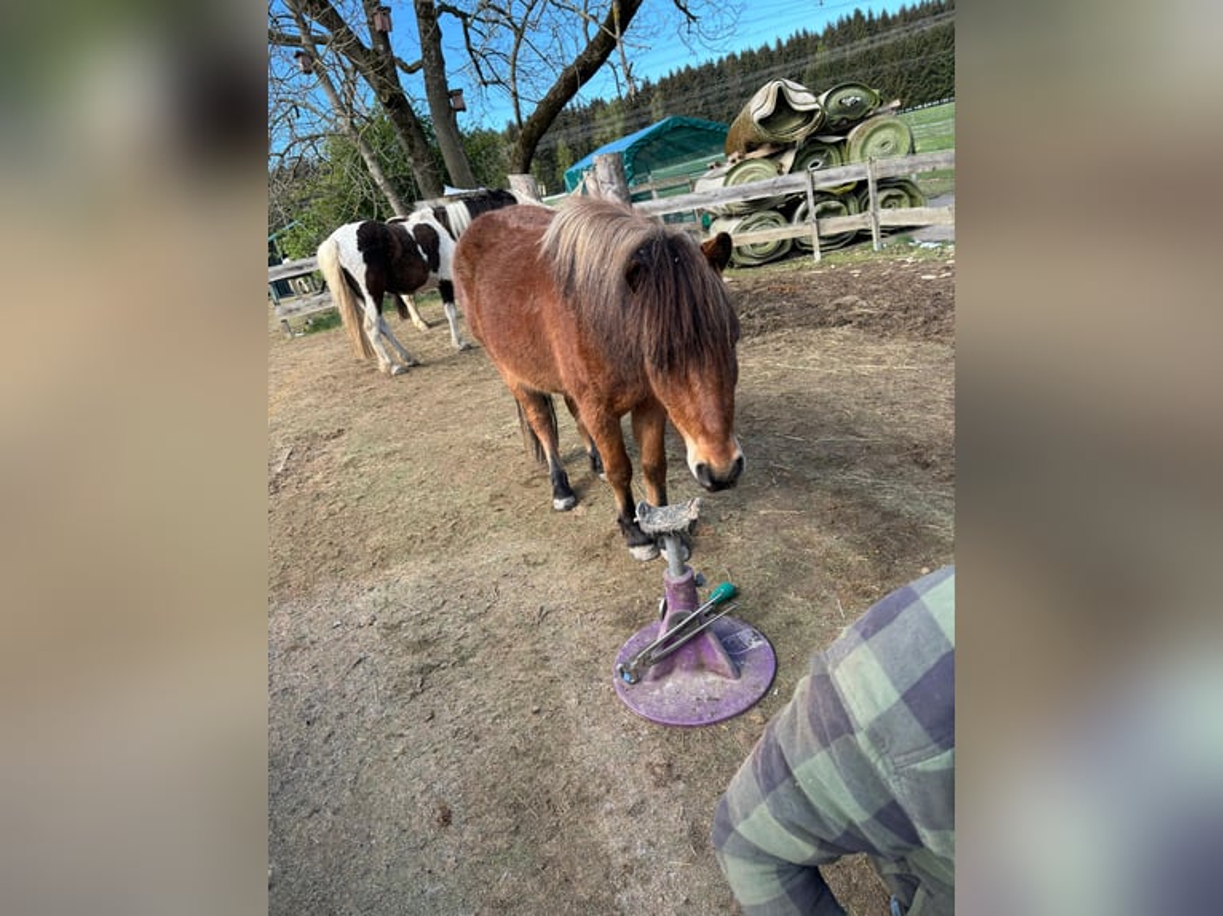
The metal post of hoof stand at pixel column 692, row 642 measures 0.4 meters across.
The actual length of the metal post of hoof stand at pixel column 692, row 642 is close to 0.6 meters.
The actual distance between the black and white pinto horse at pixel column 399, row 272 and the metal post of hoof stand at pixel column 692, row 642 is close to 3.7 meters.
